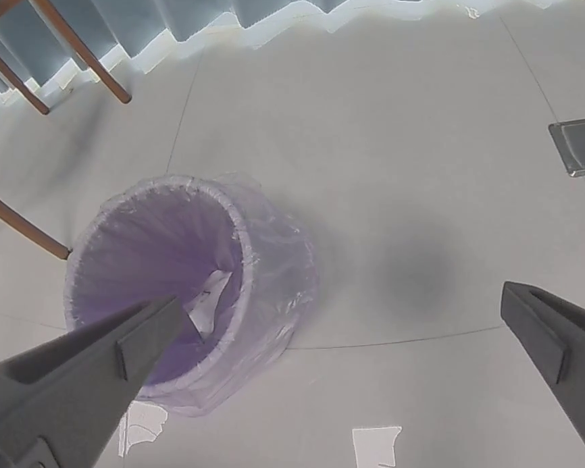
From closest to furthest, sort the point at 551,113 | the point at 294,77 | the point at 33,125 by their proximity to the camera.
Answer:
1. the point at 551,113
2. the point at 294,77
3. the point at 33,125

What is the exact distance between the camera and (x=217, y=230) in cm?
44.0

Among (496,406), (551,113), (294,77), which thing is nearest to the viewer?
(496,406)

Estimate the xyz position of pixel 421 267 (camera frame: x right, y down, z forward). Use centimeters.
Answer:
(19.4, 5.7, 52.0)

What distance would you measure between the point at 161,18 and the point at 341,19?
47.8 cm

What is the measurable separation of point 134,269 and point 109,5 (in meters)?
0.73

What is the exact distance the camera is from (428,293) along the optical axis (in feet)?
1.65

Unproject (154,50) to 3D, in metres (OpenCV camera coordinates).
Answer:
(-0.427, -0.509, 0.908)

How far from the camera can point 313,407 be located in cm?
49.2

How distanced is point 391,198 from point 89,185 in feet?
2.18

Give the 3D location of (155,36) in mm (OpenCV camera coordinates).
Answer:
(-422, -543, 880)

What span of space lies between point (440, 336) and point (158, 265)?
0.40 m

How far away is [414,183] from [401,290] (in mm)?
183

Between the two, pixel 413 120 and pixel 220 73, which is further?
pixel 220 73

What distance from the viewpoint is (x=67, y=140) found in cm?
85.3

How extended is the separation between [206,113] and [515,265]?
68.3cm

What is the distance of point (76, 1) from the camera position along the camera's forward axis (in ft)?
2.45

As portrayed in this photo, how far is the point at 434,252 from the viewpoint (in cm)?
52.1

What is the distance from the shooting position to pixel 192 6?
76.7 cm

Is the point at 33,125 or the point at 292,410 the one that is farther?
the point at 33,125

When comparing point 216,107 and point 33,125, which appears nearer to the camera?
point 216,107

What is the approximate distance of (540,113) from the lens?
1.765ft

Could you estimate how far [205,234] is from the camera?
18.18 inches
